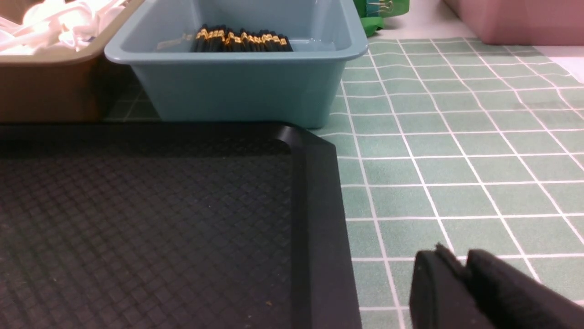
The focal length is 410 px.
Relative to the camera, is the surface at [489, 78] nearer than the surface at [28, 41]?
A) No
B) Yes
A
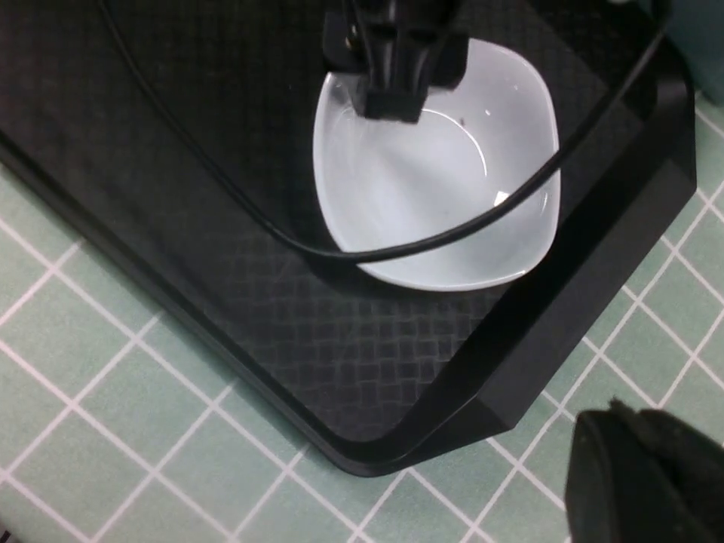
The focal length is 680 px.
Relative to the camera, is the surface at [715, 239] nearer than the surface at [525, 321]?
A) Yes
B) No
B
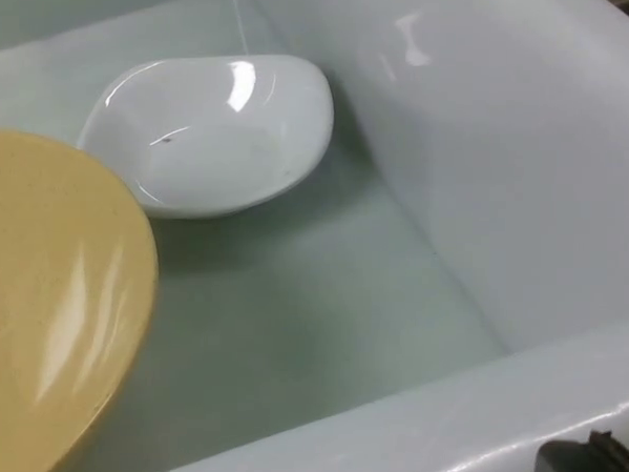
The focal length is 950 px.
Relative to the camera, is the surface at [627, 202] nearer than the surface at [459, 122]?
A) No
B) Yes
B
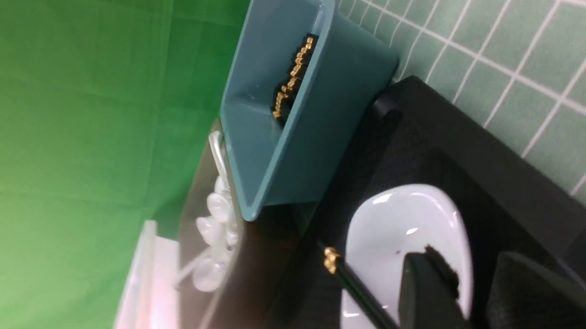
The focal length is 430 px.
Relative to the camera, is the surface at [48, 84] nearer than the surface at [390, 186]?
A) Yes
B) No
B
